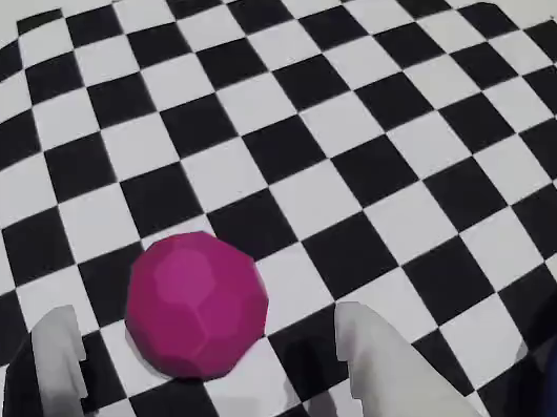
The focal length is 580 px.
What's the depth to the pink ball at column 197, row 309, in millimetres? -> 118 millimetres, roughly.
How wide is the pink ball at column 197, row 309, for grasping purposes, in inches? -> The pink ball at column 197, row 309: about 1.2 inches.
